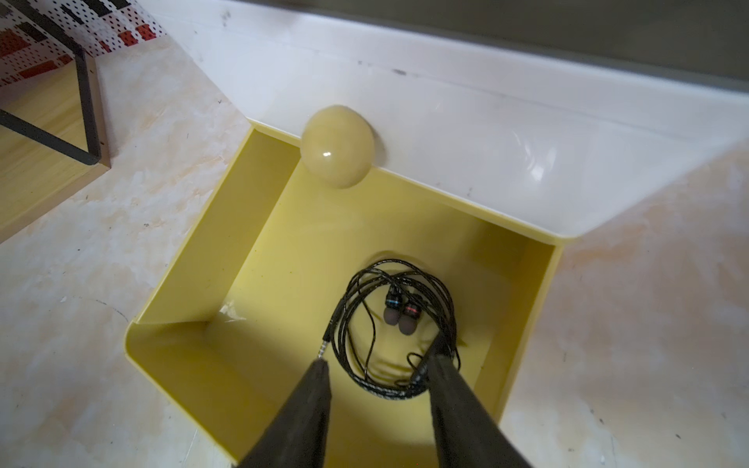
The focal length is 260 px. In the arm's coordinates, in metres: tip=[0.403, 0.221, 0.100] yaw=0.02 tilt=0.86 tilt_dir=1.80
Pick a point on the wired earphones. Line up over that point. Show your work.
Wired earphones: pixel (400, 320)
Going straight down, the gripper lands at: (407, 363)
Gap right in the picture ≈ -0.003 m
Gap up in the picture ≈ 0.023 m
Picture right, in the arm's axes = (cos(yaw), sin(yaw)) = (cos(0.02), sin(0.02)) = (1.000, 0.020)
Picture up, in the arm's axes = (-sin(yaw), cos(yaw)) = (-0.020, 1.000)
Move = gap right × picture right + gap up × picture up = -0.003 × (1.000, 0.020) + 0.023 × (-0.020, 1.000) = (-0.003, 0.023) m
New position = tip + move = (0.403, 0.221) + (-0.003, 0.023) = (0.400, 0.244) m
Length of the move = √((-0.003)² + 0.023²) = 0.023 m
Lined up already (within 0.02 m)? 0.023 ≥ 0.02, so no
